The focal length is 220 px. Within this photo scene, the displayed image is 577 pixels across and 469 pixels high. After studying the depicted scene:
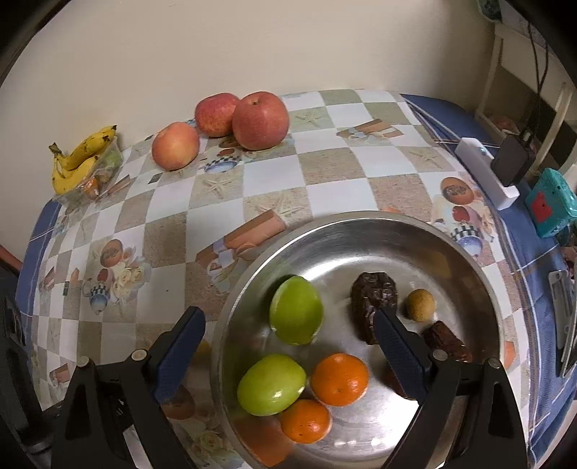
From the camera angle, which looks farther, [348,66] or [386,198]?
[348,66]

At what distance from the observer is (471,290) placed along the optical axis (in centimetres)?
13.9

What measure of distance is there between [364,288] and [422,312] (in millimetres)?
54

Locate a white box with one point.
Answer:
(485, 166)

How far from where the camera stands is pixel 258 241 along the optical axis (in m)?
0.205

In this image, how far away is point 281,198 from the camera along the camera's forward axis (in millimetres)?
220

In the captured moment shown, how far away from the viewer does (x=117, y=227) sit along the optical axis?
245mm

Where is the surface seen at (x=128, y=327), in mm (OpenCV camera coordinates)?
(-172, 87, 184)

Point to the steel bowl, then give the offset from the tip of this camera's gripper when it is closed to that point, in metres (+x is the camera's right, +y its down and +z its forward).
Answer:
[361, 217], offset (0.059, -0.061, 0.042)

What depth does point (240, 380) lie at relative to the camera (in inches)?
5.16

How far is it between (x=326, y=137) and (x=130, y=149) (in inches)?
16.15

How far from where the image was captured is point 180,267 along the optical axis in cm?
20.7

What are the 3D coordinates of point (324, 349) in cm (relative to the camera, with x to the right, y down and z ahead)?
(2.9, 7.9, 15.9)

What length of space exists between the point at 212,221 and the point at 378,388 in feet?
0.721

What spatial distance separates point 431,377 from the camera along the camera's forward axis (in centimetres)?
5.8

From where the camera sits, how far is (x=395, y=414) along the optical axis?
0.409ft

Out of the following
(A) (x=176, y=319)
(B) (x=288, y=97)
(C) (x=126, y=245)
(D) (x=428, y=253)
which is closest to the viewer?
(D) (x=428, y=253)

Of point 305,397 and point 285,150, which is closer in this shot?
point 305,397

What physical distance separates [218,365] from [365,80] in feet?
1.596

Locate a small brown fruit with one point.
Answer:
[420, 305]
